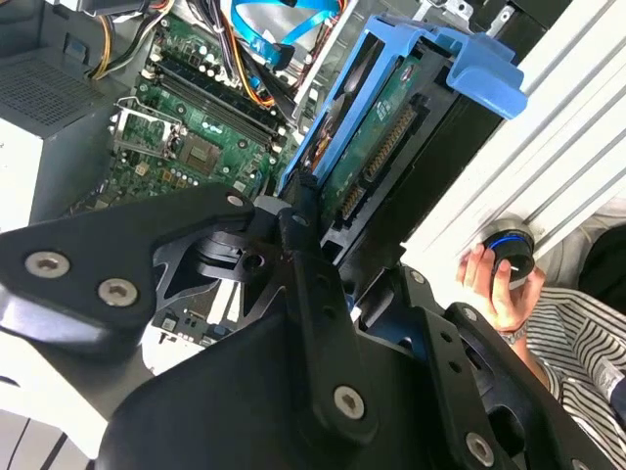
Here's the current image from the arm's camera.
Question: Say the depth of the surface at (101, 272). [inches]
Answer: 2.7 inches

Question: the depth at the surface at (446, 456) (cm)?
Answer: 6.5 centimeters

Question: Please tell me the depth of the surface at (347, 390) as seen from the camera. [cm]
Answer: 6.5 centimeters

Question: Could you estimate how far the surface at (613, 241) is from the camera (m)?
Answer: 0.735 meters

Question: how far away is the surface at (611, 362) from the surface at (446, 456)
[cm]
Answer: 74.0 centimeters

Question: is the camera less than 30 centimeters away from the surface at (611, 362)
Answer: no

